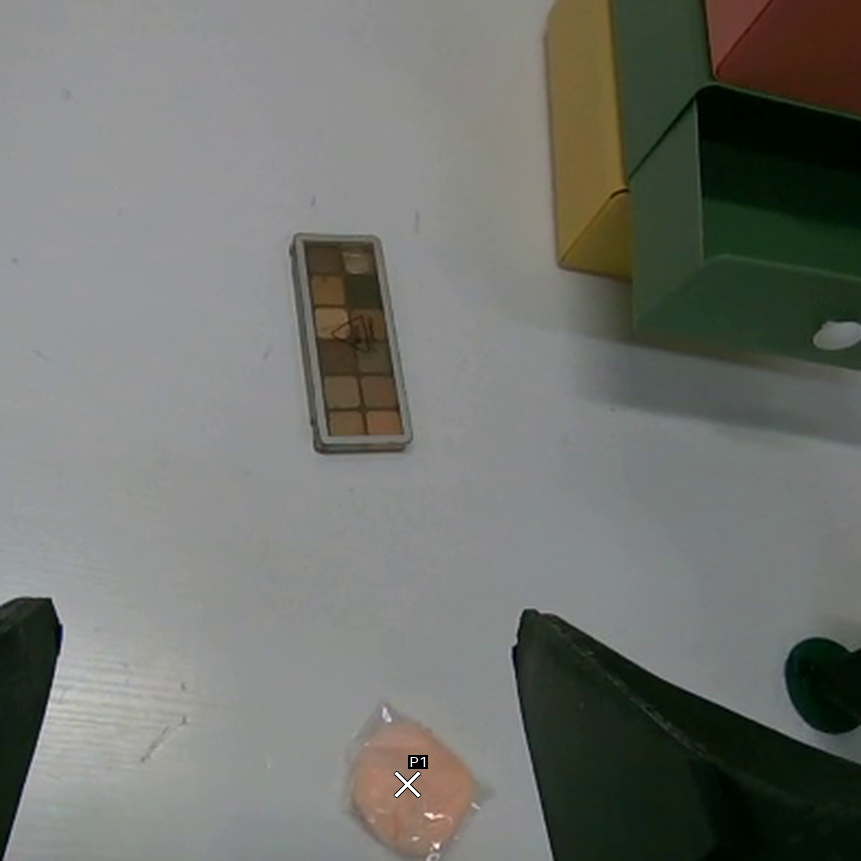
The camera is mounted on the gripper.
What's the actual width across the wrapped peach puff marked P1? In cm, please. Approximately 6.1 cm.
